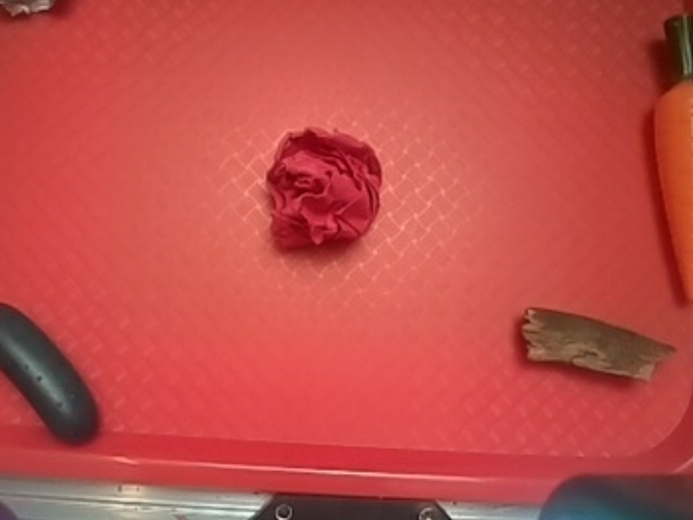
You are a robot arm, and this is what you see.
pixel of the plastic pickle = x=30, y=372
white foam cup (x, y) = Not in view
